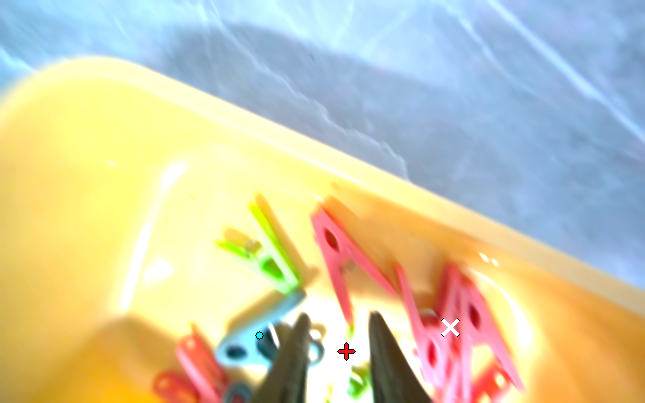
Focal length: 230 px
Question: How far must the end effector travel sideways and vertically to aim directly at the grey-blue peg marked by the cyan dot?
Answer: left 4.0 cm / down 2.8 cm

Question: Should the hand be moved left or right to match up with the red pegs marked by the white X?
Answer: right

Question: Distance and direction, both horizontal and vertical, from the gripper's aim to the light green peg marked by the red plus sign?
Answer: right 0.7 cm / down 3.7 cm

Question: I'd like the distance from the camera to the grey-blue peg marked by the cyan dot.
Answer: 12.0 cm

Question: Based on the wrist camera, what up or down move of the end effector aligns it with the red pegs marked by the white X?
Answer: down 1.4 cm

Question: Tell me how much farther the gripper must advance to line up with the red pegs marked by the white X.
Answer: 0.9 cm

